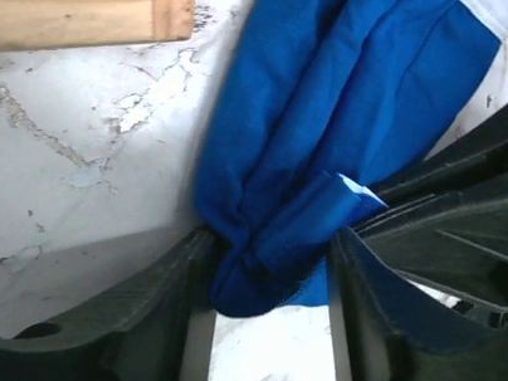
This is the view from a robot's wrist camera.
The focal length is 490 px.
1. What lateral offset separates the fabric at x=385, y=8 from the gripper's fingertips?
35 mm right
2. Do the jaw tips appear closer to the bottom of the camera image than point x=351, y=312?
No
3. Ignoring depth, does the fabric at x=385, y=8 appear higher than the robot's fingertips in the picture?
Yes
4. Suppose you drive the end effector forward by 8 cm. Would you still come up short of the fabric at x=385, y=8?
No
